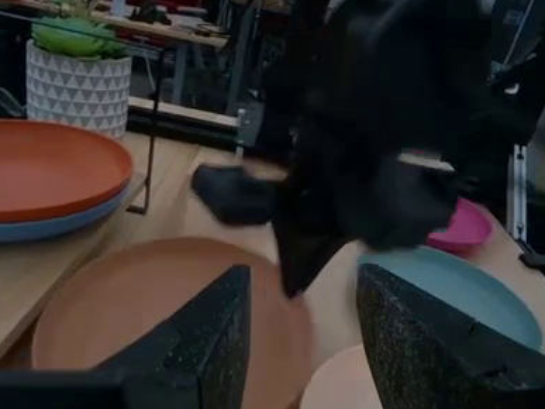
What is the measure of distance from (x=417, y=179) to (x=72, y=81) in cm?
47.7

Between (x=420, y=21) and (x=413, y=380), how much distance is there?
158mm

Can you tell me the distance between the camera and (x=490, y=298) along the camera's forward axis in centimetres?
48.9

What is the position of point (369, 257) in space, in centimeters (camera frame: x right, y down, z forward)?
(10.8, 5.9, 51.0)

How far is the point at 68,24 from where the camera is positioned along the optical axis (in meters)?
0.575

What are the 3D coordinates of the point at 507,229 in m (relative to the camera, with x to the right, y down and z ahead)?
(0.344, 0.036, 0.667)

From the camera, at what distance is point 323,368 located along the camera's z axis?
1.111 ft

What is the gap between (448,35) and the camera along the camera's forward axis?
191 mm

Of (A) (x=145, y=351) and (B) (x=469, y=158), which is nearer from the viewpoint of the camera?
(A) (x=145, y=351)

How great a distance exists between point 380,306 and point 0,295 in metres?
0.316

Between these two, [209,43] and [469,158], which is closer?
[469,158]

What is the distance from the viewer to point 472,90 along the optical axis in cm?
20.0

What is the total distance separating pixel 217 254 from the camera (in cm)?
38.2

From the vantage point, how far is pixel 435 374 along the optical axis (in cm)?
6.8

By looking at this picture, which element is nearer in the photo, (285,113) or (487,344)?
(487,344)

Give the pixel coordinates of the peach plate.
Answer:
(155, 323)

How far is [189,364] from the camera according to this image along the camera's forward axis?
0.061 metres

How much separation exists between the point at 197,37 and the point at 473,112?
250.7 centimetres
